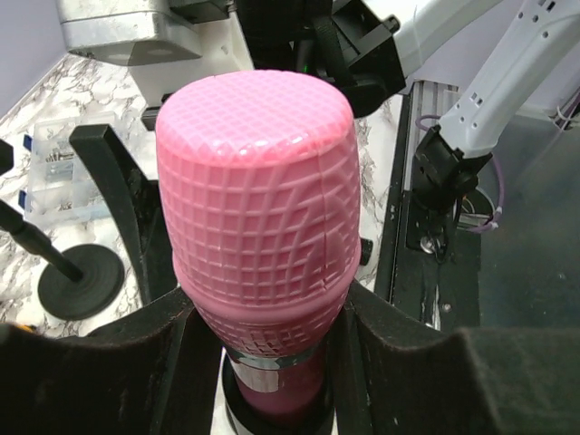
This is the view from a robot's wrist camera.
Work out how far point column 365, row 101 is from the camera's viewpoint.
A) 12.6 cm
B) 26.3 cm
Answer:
B
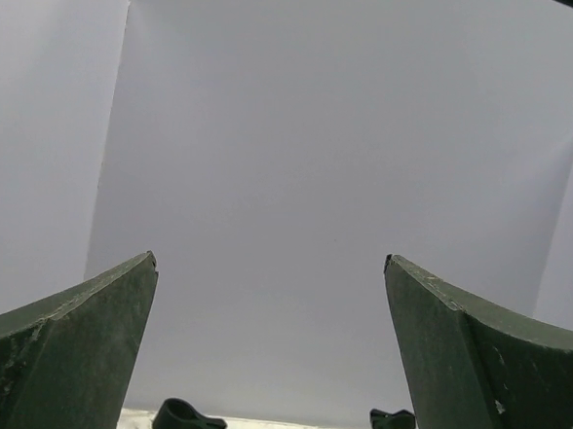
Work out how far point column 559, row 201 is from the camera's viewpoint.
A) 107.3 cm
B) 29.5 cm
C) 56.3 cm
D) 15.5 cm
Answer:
A
